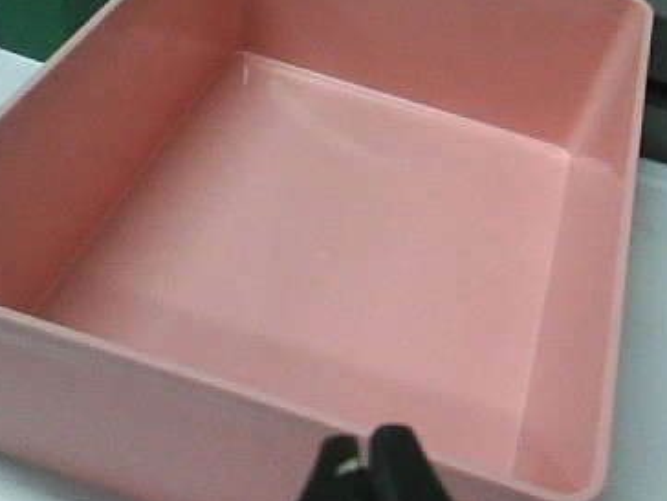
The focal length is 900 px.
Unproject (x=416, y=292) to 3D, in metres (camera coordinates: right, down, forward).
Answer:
(0.041, 0.021, 0.439)

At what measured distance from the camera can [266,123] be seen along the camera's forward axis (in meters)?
0.515

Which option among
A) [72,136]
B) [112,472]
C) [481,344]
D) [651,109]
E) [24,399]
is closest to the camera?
[24,399]

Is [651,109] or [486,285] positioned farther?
[651,109]

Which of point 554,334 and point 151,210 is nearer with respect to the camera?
point 554,334

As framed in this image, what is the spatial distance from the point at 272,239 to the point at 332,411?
0.104 m

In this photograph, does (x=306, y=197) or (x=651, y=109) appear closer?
(x=306, y=197)

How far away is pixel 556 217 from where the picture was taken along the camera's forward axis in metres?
0.494

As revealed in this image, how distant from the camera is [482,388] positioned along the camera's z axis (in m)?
0.404

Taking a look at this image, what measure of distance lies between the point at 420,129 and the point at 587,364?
0.243 metres

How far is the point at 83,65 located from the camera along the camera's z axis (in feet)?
1.256

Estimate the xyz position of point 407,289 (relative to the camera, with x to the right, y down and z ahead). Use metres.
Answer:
(0.036, 0.019, 0.439)

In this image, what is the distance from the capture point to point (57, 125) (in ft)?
1.235

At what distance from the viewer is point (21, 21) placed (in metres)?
0.514

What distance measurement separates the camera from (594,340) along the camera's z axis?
12.77 inches

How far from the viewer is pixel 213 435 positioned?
28.9 centimetres

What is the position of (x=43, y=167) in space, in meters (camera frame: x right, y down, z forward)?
(-0.118, -0.034, 0.374)

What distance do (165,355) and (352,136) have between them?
7.40 inches

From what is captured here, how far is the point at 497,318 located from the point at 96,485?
19.9 cm

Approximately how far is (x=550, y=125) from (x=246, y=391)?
1.080 feet

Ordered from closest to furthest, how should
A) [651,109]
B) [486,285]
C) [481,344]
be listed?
[481,344] < [486,285] < [651,109]

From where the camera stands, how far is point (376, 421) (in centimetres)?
38.3

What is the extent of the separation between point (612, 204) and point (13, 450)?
25.9 cm
